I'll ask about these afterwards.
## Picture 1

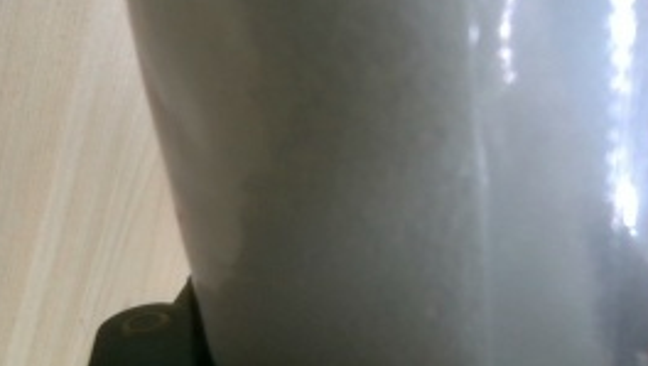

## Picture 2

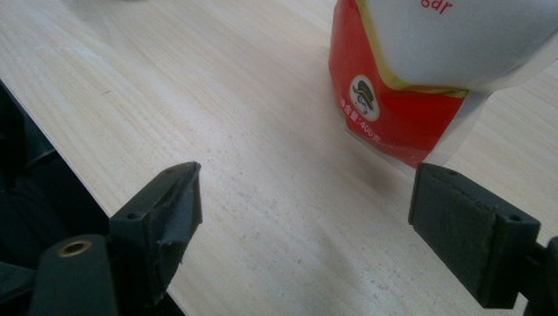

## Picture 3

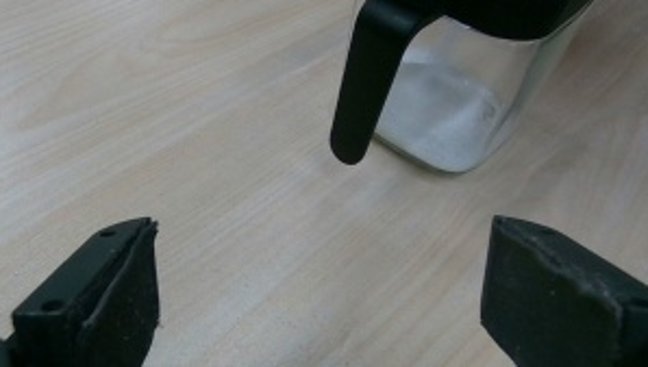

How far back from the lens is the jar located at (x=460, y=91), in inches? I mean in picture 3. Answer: 7.3
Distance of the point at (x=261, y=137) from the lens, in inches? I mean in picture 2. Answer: 6.6
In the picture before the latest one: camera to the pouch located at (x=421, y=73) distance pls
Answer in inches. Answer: 3.8
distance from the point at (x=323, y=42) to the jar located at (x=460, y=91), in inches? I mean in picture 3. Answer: 4.1
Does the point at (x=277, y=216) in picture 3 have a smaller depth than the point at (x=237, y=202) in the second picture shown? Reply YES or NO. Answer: NO
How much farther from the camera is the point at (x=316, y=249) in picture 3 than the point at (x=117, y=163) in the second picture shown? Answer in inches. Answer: 0.9
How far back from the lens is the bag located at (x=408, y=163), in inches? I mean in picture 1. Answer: 2.3
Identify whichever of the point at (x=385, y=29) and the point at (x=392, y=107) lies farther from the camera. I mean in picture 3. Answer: point at (x=392, y=107)
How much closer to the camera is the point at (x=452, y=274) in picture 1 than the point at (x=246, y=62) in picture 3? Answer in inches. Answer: 7.3
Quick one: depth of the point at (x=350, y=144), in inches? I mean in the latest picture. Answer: 6.9
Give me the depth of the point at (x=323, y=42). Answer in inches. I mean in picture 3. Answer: 10.4
